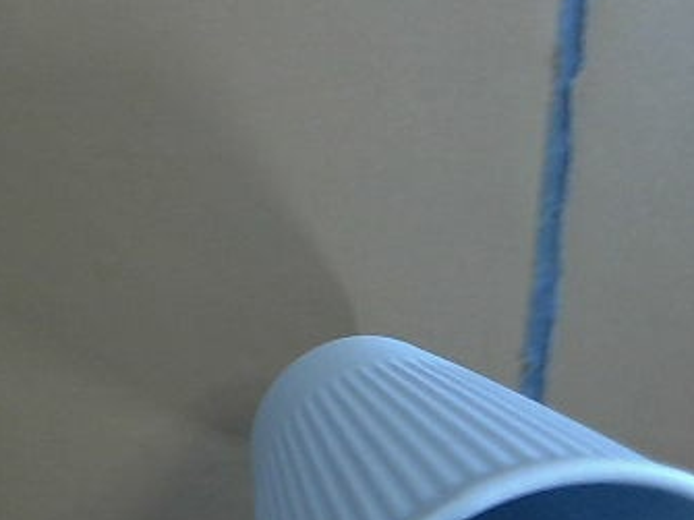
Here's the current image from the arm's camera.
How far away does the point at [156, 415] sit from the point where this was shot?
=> 27 centimetres or so.
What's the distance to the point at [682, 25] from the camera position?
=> It's 30 centimetres away.
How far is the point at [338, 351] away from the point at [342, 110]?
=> They're about 7 centimetres apart.
